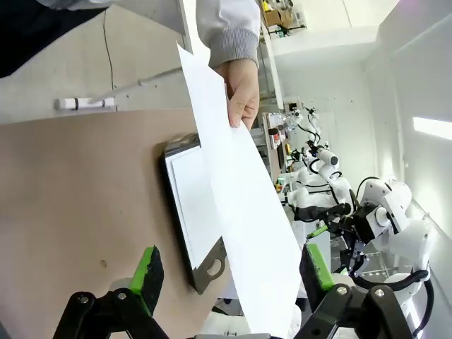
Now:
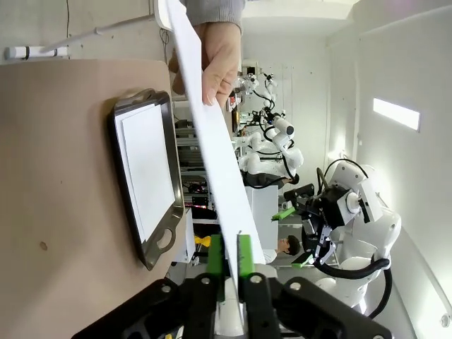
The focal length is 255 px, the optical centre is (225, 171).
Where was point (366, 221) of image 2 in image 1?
[395, 232]
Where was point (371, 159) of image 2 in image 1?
[418, 180]
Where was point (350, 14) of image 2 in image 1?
[378, 35]
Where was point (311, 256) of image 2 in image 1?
[345, 269]
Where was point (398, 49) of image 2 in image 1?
[428, 62]
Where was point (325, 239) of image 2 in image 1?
[359, 253]
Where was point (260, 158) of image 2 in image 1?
[310, 192]
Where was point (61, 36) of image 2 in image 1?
[107, 88]
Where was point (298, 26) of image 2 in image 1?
[332, 56]
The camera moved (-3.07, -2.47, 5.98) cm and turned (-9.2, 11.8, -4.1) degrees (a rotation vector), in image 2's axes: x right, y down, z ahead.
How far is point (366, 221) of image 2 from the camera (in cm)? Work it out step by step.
In image 1: (395, 232)
Lens distortion: too large to triangulate
Depth by eye ≈ 41.0 cm
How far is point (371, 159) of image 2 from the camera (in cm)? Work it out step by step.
In image 1: (418, 180)
Lens distortion: too large to triangulate
Depth by eye ≈ 320.7 cm
